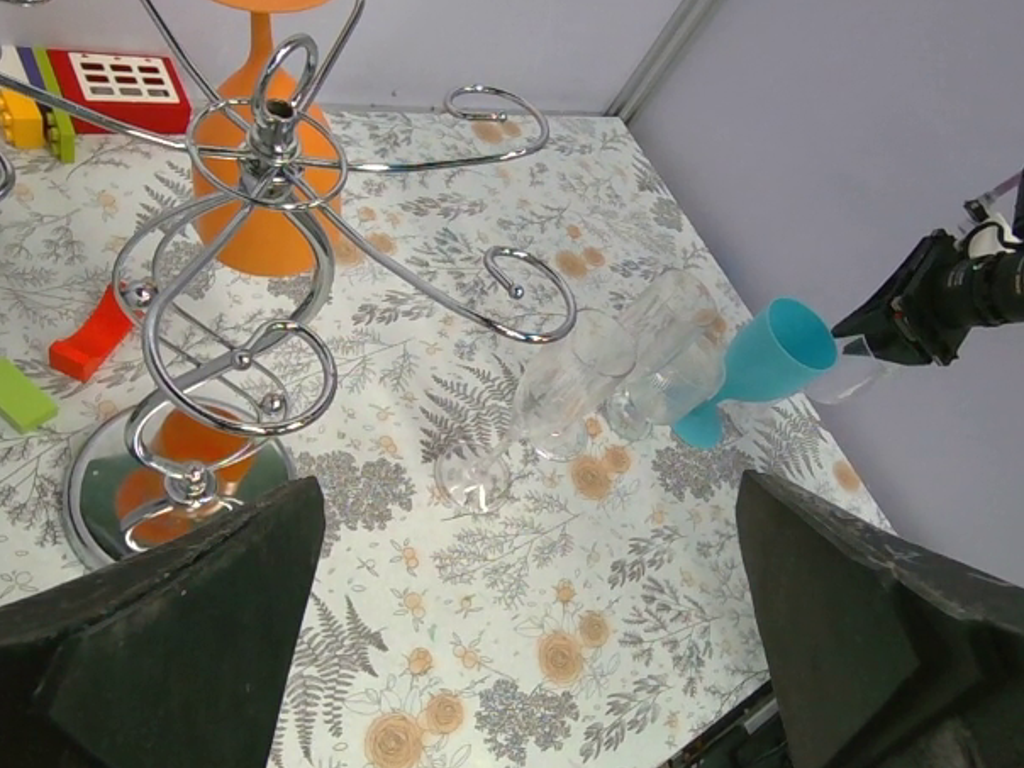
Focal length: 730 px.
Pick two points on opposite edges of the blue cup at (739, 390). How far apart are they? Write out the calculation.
Physical size ≈ 18.4 cm
Endpoints: (684, 440), (820, 318)
Apparent size = √((820 − 684)² + (440 − 318)²) = 183 px
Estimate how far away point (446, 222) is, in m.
0.764
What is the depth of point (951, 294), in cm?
59.7
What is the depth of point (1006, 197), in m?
0.670
